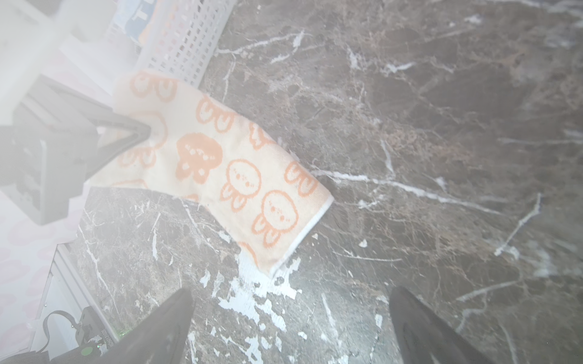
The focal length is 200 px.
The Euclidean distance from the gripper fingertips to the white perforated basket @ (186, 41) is 32.9 cm.
